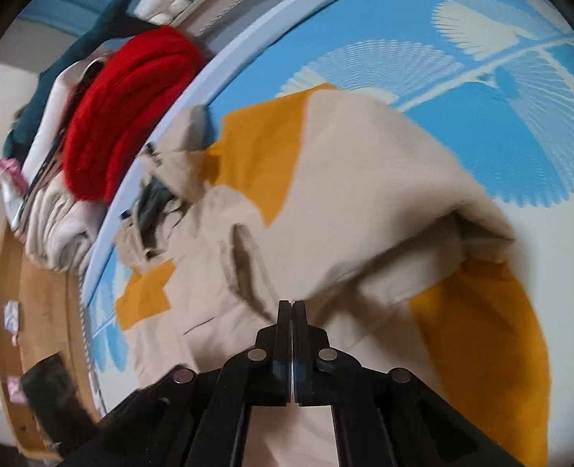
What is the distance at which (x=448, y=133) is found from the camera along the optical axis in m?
0.163

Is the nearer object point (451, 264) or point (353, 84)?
point (451, 264)

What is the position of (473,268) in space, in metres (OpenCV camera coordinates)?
(0.134, 0.023, 0.131)

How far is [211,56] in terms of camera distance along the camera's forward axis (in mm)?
494

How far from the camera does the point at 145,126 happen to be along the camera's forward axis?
0.497 meters

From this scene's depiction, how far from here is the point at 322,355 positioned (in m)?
0.075

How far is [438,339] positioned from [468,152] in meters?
0.154

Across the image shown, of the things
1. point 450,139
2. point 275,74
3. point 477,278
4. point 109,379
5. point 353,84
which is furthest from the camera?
point 109,379

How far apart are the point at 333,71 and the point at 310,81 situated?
0.034 m

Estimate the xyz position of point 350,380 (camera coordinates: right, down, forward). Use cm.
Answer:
(2.0, 4.6, 6.3)

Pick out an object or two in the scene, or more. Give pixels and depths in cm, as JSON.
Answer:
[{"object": "red blanket", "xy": [123, 115], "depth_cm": 44.0}]

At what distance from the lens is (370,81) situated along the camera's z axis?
0.714 feet

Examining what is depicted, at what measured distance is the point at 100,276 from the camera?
0.639 metres

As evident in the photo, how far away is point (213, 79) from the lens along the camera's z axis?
1.304 ft

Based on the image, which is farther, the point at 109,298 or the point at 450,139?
the point at 109,298

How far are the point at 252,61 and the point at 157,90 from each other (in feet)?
0.865

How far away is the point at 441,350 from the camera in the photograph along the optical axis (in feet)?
0.425

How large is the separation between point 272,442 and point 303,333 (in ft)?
0.607
